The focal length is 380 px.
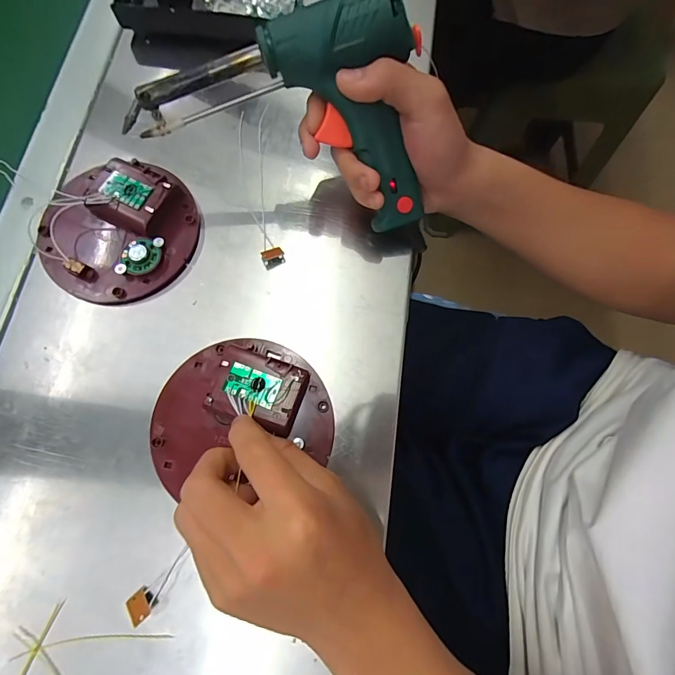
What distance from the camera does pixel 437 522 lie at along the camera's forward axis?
0.368 metres

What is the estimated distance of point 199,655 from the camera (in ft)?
0.766

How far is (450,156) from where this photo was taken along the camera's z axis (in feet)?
0.852

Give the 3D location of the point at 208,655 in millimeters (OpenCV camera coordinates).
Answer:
(-79, 195, 234)

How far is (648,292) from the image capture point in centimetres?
33.1

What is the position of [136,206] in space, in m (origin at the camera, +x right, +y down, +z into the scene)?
(-0.153, -0.100, 0.289)

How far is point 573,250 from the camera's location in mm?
320

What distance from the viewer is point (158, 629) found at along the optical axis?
0.775 feet

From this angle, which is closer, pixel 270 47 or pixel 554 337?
pixel 270 47

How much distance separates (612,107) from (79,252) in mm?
952

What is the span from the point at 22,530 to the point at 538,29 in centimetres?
90.7

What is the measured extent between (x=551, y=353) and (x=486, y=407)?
3.30 inches

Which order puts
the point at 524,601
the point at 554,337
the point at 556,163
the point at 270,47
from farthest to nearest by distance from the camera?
the point at 556,163 > the point at 554,337 > the point at 524,601 > the point at 270,47

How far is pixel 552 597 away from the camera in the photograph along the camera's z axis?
0.984ft

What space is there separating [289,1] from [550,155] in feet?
3.905

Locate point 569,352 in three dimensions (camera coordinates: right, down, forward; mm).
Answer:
(232, 15, 380)

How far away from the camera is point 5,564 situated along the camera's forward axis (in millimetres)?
241

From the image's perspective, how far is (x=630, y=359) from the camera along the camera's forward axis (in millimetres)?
395

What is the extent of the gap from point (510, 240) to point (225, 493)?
0.301 metres

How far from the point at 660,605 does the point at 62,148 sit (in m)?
0.539

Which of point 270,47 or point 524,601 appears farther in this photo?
point 524,601

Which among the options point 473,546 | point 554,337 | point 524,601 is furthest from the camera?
point 554,337

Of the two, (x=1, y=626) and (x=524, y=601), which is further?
(x=524, y=601)
